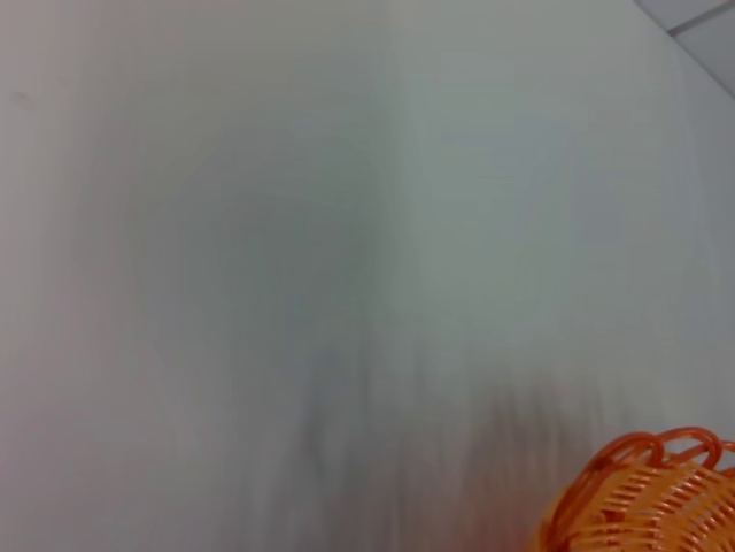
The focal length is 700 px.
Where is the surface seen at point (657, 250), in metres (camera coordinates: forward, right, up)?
(0.365, 0.154, 0.015)

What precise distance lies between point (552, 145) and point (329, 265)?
16.0 centimetres

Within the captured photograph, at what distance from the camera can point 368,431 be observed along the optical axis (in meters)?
0.20

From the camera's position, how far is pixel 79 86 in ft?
0.53

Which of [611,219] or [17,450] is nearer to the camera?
[17,450]

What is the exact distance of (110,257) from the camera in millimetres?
156

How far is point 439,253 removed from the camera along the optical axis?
0.24 metres

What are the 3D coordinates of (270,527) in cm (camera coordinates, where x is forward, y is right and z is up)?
(16.5, -2.1, -5.8)

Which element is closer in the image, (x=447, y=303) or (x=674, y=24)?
(x=447, y=303)

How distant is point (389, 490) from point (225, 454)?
0.05m

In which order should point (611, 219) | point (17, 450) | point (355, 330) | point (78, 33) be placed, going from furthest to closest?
point (611, 219) → point (355, 330) → point (78, 33) → point (17, 450)

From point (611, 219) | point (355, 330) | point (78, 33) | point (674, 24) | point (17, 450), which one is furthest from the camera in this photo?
point (674, 24)

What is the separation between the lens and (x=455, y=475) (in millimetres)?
215

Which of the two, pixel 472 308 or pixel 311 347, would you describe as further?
pixel 472 308

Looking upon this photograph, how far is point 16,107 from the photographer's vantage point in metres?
0.15

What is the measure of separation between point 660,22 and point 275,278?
37.6 centimetres

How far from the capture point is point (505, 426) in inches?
9.39

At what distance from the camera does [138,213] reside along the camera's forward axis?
0.16 metres

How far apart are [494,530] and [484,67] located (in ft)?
0.60

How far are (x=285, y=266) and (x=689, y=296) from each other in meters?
0.27

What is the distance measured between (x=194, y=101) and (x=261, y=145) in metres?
0.02

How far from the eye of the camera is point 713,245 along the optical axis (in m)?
0.43

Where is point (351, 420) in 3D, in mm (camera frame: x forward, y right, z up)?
(192, -2, -39)
